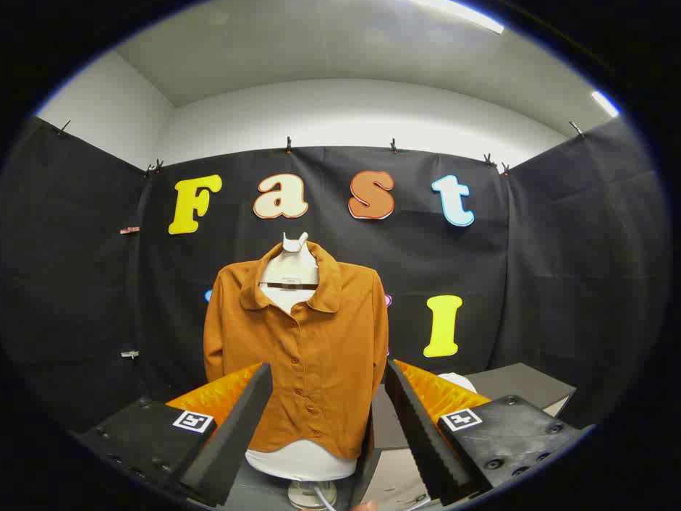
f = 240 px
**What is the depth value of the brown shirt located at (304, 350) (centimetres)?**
About 46.3 centimetres.

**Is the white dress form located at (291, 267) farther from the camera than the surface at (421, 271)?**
No.

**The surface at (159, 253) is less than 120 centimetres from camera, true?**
Yes.

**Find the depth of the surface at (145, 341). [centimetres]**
About 76.3 centimetres.

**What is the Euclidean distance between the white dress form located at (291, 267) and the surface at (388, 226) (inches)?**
About 21.3 inches.

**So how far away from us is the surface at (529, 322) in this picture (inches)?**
About 31.4 inches.

